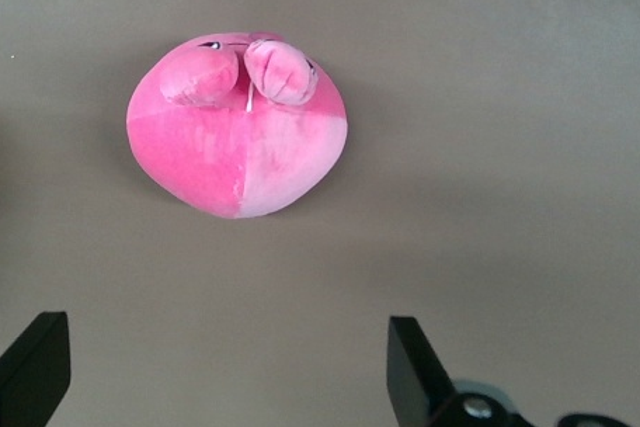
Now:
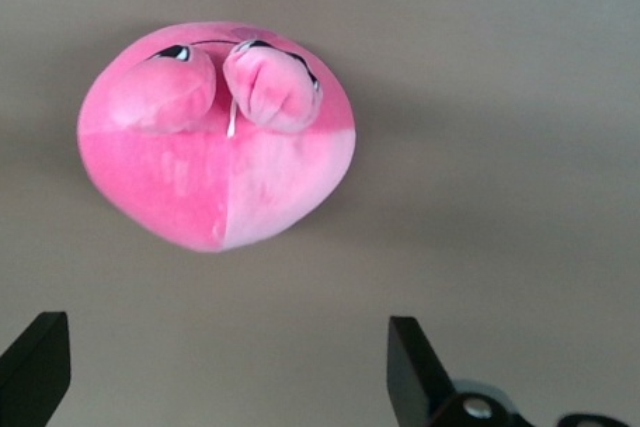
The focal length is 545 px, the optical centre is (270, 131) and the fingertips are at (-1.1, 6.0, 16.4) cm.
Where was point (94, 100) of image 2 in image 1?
[143, 90]
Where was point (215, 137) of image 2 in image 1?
[237, 112]
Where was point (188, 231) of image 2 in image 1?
[214, 192]
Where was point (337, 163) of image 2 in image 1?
[332, 144]
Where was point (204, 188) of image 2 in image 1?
[227, 154]
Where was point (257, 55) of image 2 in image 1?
[269, 45]
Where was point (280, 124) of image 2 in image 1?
[285, 96]
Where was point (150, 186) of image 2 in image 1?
[185, 155]
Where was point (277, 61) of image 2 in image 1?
[283, 49]
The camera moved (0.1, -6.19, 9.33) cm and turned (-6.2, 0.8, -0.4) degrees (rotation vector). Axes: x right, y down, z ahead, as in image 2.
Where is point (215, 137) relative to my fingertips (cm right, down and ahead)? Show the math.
In image 1: (237, 112)
Lens distortion: small
Without the rotation = (237, 112) rotated by (6.2, -0.8, 0.4) degrees = (229, 52)
Parallax in y = 52 - 137 = -85 px
Pixels from centre = 52 - 131 = -79 px
Depth = (focal length · move down - pixels from centre · move ahead) / parallax = (545 · (-6.19) - (-79) · 9.33) / (-85) = (-3373.55 - (-737.07)) / (-85) = -2636.48 / (-85) = 31.0 cm
Right of the camera = (x - centre x) · depth / focal length = (215 - 270) · 31.0 / 545 = -3.1 cm
Down from the camera = (y - centre y) · depth / focal length = (137 - 131) · 31.0 / 545 = 0.3 cm
Offset = (right, down, depth) - fingertips = (-3.1, 0.3, 31.0) - (-1.1, 6.0, 16.4) = (-2.0, -5.7, 14.6) cm
Between the fingers? no
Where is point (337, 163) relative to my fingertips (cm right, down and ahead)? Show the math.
In image 1: (332, 144)
Lens distortion: small
Without the rotation = (332, 144) rotated by (6.2, -0.8, 0.4) degrees = (325, 85)
Parallax in y = 85 - 163 = -78 px
Pixels from centre = 85 - 131 = -46 px
Depth = (focal length · move down - pixels from centre · move ahead) / parallax = (545 · (-6.19) - (-46) · 9.33) / (-78) = (-3373.55 - (-429.18)) / (-78) = -2944.37 / (-78) = 37.7 cm
Right of the camera = (x - centre x) · depth / focal length = (337 - 270) · 37.7 / 545 = 4.6 cm
Down from the camera = (y - centre y) · depth / focal length = (163 - 131) · 37.7 / 545 = 2.2 cm
Offset = (right, down, depth) - fingertips = (4.6, 2.2, 37.7) - (-1.1, 6.0, 16.4) = (5.7, -3.8, 21.3) cm
Between the fingers? no
